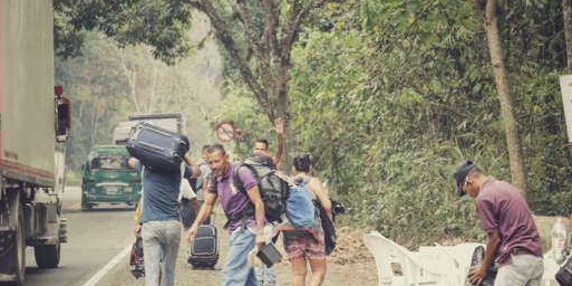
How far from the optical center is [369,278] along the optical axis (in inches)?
753

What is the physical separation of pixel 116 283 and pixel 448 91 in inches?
254

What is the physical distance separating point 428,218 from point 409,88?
2.08 m

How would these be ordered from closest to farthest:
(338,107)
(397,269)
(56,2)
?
1. (397,269)
2. (338,107)
3. (56,2)

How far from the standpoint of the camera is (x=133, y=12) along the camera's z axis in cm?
3639

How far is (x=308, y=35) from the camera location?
33451 mm

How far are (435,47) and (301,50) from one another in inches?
544

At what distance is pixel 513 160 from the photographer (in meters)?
14.9

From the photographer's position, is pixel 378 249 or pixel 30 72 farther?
pixel 30 72

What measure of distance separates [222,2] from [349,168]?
31.8 feet

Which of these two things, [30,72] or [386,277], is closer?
[386,277]

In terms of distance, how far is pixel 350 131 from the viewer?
28.7 metres

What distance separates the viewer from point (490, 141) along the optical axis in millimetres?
19679

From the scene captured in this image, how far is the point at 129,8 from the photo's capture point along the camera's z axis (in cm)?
3705

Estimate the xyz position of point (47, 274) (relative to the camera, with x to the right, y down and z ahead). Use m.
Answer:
(-3.50, 1.92, 19.56)

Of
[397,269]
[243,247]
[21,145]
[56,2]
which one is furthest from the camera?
[56,2]

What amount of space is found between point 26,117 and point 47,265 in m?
4.61

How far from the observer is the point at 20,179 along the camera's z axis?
51.4ft

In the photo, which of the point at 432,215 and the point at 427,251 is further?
the point at 432,215

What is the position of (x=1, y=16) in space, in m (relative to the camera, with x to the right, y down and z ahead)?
(-3.12, -1.39, 14.67)

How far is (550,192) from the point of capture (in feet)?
62.4

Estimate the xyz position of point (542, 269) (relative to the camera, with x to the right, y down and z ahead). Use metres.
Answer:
(1.82, 0.90, 9.42)

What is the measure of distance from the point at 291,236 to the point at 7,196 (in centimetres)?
371
